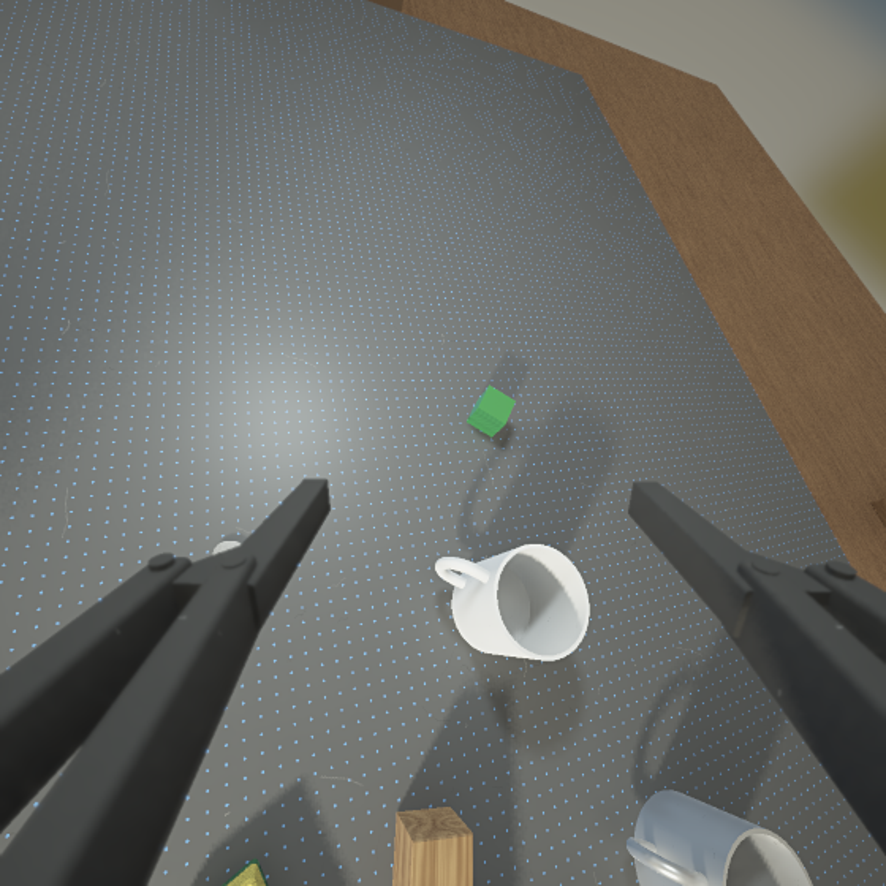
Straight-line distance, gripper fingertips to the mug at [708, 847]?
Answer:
About 38.3 centimeters
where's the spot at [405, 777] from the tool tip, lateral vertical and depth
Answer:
4.2 centimeters left, 29.3 centimeters down, 9.4 centimeters forward
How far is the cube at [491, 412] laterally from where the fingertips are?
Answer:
3.7 centimeters right
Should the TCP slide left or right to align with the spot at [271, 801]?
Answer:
Left
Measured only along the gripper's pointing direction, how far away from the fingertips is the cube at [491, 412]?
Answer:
About 31.2 centimeters
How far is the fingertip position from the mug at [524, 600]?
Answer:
About 31.2 centimeters
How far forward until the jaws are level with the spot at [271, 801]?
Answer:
About 6.7 centimeters
